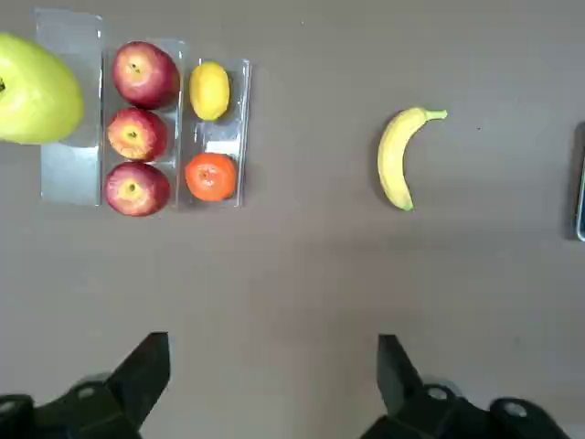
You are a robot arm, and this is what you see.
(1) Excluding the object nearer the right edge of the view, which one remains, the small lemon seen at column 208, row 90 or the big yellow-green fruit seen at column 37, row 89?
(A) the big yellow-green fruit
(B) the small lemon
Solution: (A) the big yellow-green fruit
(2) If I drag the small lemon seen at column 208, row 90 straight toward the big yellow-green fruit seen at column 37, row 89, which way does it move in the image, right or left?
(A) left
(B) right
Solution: (A) left
